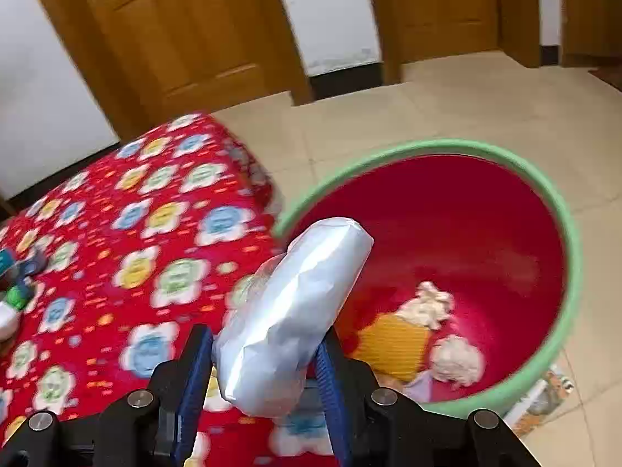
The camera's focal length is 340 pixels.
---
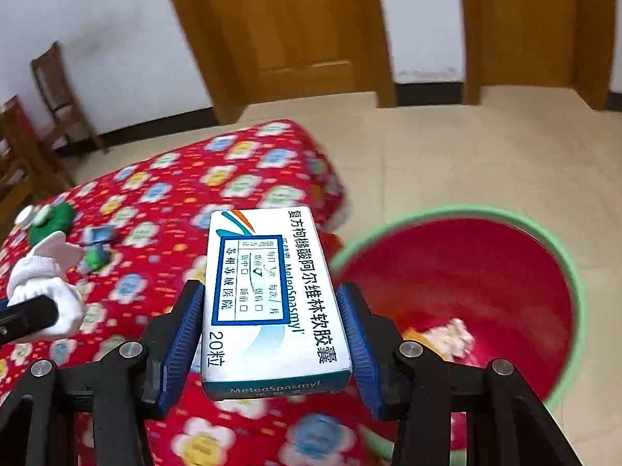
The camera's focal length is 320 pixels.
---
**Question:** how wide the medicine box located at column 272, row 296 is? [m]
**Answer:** Around 0.048 meters, I'd say.

